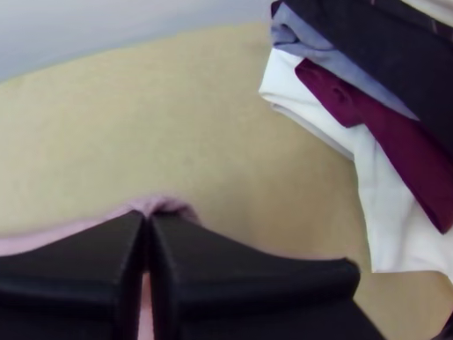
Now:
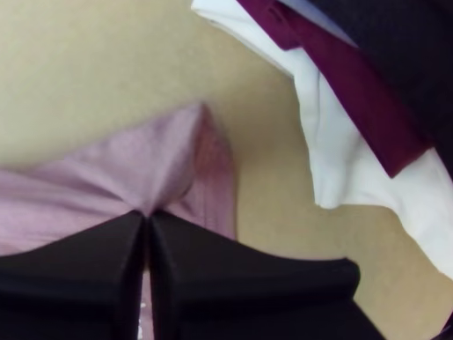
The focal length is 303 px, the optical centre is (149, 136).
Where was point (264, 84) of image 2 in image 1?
[322, 163]
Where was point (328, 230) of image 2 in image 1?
[381, 299]
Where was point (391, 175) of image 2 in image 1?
[442, 231]
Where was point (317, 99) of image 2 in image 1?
[374, 171]
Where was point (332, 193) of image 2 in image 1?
[389, 258]
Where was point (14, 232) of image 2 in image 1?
hidden
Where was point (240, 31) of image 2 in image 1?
[303, 113]
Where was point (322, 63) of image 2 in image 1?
[380, 136]
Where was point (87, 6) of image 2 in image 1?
[154, 85]
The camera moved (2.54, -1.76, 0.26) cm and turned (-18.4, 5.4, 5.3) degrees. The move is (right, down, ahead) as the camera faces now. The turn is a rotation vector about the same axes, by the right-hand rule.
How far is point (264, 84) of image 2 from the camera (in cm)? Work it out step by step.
In image 1: (322, 163)
Lens distortion: too large to triangulate
Depth by eye ≈ 19.0 cm
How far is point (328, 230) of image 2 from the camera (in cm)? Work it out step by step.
In image 1: (381, 299)
Lens distortion: too large to triangulate
Depth by eye ≈ 16.1 cm
